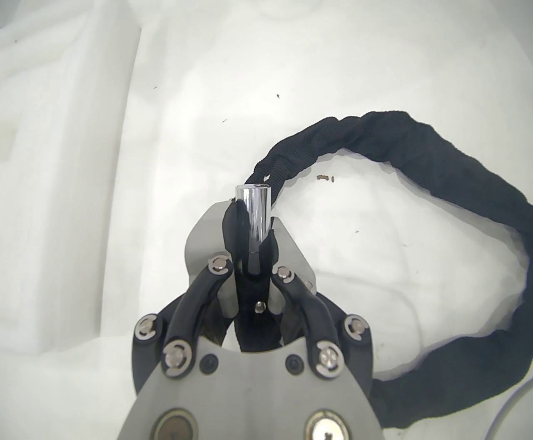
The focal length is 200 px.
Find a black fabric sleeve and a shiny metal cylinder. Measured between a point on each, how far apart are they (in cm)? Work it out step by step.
Black fabric sleeve: at (437, 166), depth: about 11.8 cm
Shiny metal cylinder: at (254, 212), depth: about 10.1 cm
Offset across the image: about 11.8 cm
Depth offset = 11.8 - 10.1 = 1.7 cm
Total distance = sqrt(offset across the image^2 + depth offset^2) = sqrt(11.8^2 + 1.7^2) = 11.9 cm
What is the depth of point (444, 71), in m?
0.139
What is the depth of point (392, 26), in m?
0.151
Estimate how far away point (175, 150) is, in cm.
15.7
